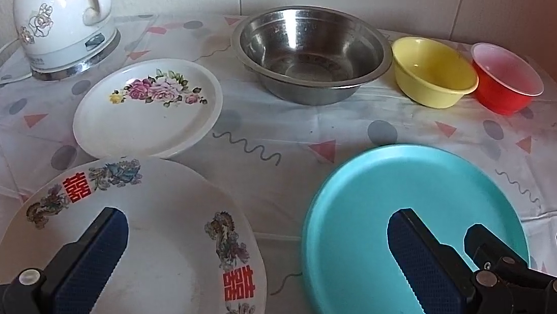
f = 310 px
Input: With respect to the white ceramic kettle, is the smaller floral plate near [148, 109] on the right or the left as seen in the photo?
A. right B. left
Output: A. right
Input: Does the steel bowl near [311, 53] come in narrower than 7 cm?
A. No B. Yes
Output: A. No
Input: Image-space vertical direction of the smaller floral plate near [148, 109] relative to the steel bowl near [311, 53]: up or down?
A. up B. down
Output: B. down
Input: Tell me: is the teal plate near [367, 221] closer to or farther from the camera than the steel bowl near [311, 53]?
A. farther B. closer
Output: B. closer
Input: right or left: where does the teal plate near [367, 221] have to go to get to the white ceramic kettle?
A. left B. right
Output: A. left
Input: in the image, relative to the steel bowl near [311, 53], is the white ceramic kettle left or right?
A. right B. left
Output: B. left
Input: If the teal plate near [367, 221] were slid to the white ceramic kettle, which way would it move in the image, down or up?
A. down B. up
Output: B. up
